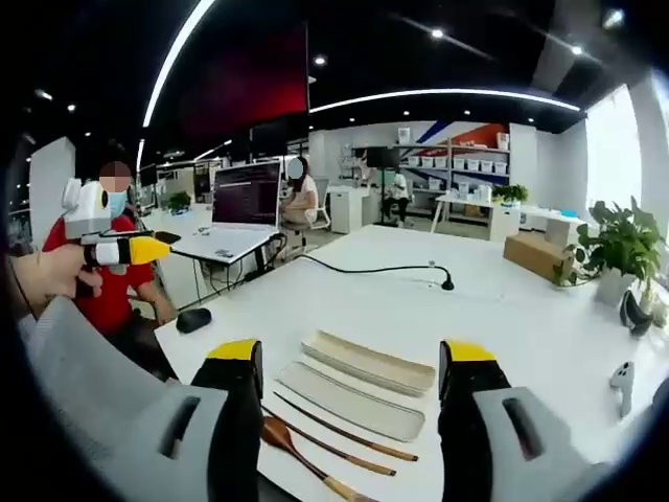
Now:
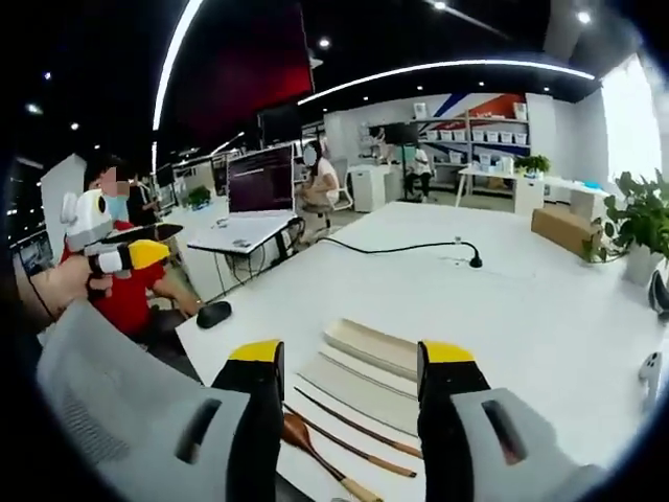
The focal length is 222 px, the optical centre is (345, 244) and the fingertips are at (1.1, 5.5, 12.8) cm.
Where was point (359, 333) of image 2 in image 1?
[336, 345]
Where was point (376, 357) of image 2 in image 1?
[354, 367]
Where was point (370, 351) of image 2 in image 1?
[349, 362]
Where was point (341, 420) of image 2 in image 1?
[320, 423]
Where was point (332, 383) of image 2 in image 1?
[311, 389]
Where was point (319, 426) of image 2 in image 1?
[299, 428]
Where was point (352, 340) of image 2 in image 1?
[331, 351]
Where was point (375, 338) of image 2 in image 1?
[353, 350]
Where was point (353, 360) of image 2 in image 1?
[332, 369]
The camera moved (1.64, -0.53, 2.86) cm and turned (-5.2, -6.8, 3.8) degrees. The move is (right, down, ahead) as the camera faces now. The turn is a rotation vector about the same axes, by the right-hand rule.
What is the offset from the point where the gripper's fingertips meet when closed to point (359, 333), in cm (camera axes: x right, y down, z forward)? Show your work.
Same point in image 1: (336, 345)
Lens distortion: too large to triangulate
Depth ≈ 36.2 cm
Right of the camera ≈ 2.3 cm
Down from the camera ≈ 15.3 cm
Offset = (right, down, depth) - fingertips = (2.3, 15.3, 36.2) - (1.1, 5.5, 12.8) = (1.2, 9.8, 23.4) cm
Would closing now pinch that exact spot? no
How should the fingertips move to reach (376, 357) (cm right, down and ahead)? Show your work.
Same point in image 1: (354, 367)
Lens distortion: too large to triangulate
Depth ≈ 30.9 cm
Right of the camera ≈ 4.8 cm
Down from the camera ≈ 17.4 cm
Offset = (right, down, depth) - fingertips = (4.8, 17.4, 30.9) - (1.1, 5.5, 12.8) = (3.7, 11.9, 18.1) cm
Would closing now pinch that exact spot? no
